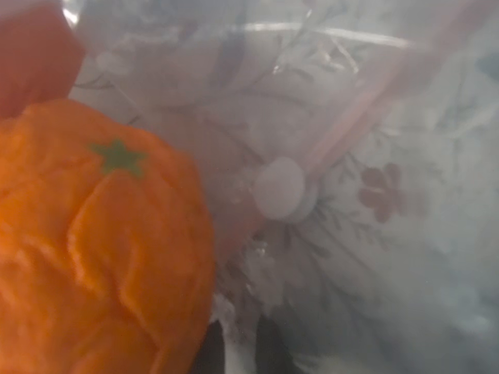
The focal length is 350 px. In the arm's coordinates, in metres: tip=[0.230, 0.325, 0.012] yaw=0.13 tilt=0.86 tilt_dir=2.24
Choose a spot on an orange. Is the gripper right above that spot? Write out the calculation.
Orange: pixel (17, 317)
Spot straight below the gripper: (247, 343)
Gap right in the picture ~ -0.013 m
Gap up in the picture ~ 0.014 m
Picture right, in the arm's axes = (cos(yaw), sin(yaw)) = (cos(0.13), sin(0.13)) = (0.992, 0.130)
Picture up, in the arm's axes = (-sin(yaw), cos(yaw)) = (-0.130, 0.992)
Move = gap right * picture right + gap up * picture up = -0.013 * (0.992, 0.130) + 0.014 * (-0.130, 0.992) = (-0.015, 0.012) m
Target = tip + move = (0.230, 0.325) + (-0.015, 0.012) = (0.215, 0.337) m
Distance to move = sqrt((-0.015)**2 + 0.012**2) = 0.019 m
Lined up (within 0.02 m)? 0.019 < 0.02, so yes
